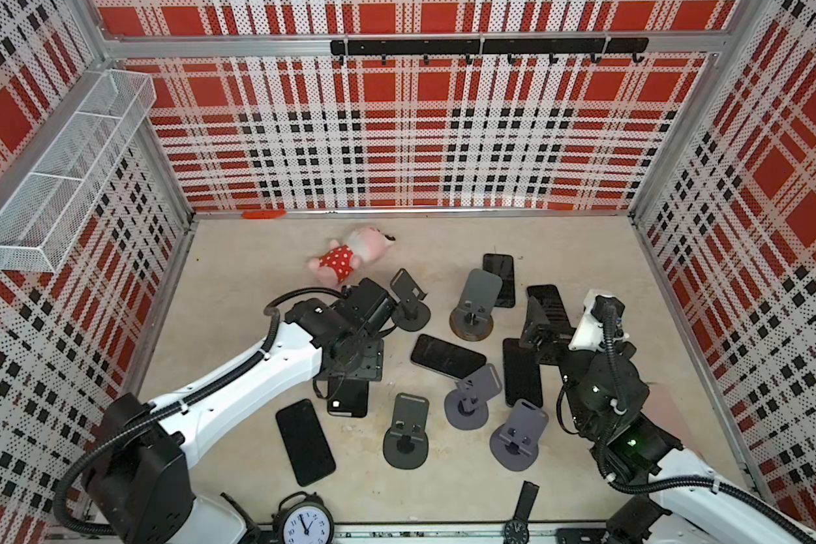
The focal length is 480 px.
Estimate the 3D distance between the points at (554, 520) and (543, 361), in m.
0.291
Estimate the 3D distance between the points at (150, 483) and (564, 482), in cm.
67.5
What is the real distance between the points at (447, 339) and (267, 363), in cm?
54.8
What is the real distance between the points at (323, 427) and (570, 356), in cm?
46.7
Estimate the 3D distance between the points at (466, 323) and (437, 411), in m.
0.201
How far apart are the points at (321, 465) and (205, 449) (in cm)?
42.6
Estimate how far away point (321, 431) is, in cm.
87.6
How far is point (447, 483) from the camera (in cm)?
82.4
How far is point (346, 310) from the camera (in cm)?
63.9
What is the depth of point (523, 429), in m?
0.802
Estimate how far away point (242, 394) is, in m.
0.480
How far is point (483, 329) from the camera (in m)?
1.019
